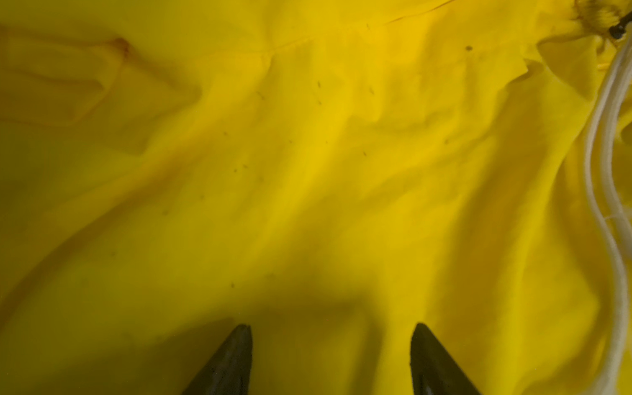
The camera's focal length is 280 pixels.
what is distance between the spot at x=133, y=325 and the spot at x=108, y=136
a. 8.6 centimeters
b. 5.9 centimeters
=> b.
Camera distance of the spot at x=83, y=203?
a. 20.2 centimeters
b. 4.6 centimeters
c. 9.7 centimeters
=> c.
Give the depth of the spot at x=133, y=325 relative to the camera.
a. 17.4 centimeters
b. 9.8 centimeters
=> b.
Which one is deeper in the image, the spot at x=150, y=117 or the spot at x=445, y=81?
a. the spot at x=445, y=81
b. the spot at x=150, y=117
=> a.
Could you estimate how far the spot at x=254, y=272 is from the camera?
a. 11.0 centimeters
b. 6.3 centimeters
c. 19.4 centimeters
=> a.
